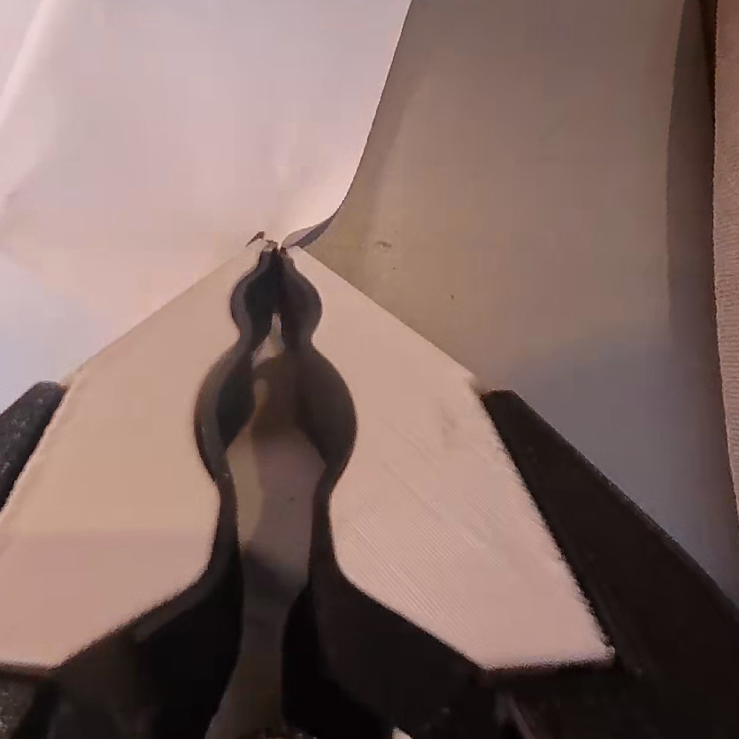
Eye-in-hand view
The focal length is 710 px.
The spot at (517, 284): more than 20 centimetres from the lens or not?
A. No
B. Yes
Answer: A
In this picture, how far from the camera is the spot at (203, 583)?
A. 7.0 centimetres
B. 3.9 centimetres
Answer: A
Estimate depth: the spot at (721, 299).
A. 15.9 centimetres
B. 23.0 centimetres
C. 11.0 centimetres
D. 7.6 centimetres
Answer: A
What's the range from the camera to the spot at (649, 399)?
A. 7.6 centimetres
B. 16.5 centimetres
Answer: B
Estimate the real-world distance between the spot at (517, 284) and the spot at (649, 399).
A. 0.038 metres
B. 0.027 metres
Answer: A
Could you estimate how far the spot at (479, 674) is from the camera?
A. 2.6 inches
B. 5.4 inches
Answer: A
